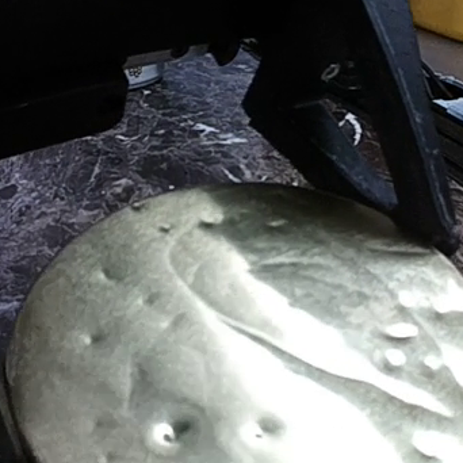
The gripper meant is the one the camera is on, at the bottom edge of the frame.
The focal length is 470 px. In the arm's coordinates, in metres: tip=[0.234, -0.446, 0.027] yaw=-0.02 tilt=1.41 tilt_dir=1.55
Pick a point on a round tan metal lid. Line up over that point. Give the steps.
Round tan metal lid: at (240, 359)
Going straight down, the gripper lands at: (251, 455)
Error right in the picture ≈ -0.003 m
Error up in the picture ≈ -0.005 m (measured in the arm's xy plane; from this camera angle, the point appears above the landing spot)
Picture right, in the arm's axes = (cos(yaw), sin(yaw)) = (cos(-0.02), sin(-0.02)) = (1.000, -0.020)
Picture up, in the arm's axes = (-sin(yaw), cos(yaw)) = (0.020, 1.000)
Move = error right * picture right + error up * picture up = -0.003 * (1.000, -0.020) + (-0.005) * (0.020, 1.000) = (-0.003, -0.005) m
New position = tip + move = (0.234, -0.446) + (-0.003, -0.005) = (0.231, -0.451) m
Distance to move = sqrt((-0.003)^2 + (-0.005)^2) = 0.006 m
Lined up to begin with (within 0.02 m)? 0.006 < 0.02, so yes
